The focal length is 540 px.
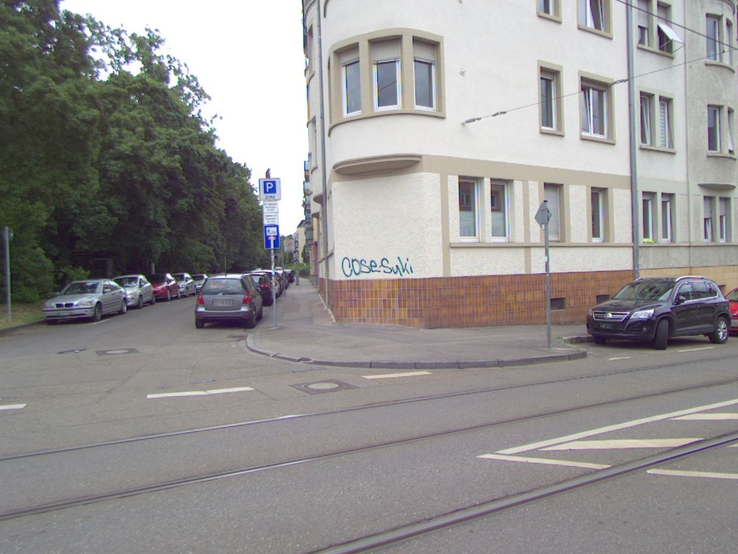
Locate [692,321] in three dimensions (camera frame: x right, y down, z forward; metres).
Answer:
(8.00, 1.06, 13.59)

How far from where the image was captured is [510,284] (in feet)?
51.2

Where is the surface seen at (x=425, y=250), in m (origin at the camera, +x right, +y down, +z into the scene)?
(1.46, -0.65, 14.00)

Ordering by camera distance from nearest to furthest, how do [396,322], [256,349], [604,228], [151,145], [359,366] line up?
[359,366], [256,349], [396,322], [604,228], [151,145]

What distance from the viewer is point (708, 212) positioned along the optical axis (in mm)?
21538

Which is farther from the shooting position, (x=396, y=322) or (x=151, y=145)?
(x=151, y=145)

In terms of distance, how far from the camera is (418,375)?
28.7 ft

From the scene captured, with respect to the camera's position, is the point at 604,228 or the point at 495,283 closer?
the point at 495,283

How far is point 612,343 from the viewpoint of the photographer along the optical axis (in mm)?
12896

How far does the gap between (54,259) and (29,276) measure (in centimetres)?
545

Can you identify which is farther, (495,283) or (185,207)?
(185,207)

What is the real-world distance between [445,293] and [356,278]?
2406 mm

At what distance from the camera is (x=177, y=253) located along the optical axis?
48.4 meters

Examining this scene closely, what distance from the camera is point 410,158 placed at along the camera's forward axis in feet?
45.6

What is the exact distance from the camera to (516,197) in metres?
15.8

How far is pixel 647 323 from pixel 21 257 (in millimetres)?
22179

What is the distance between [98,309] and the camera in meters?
18.9

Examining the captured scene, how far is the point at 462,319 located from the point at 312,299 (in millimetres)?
9011

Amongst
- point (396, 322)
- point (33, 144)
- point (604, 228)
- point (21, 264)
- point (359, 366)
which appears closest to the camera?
point (359, 366)

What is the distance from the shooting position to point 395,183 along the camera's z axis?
14126 mm

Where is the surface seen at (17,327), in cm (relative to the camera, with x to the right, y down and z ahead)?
(-1100, 153, 1684)

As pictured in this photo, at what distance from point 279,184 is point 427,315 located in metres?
5.27

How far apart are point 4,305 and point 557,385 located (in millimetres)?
17352
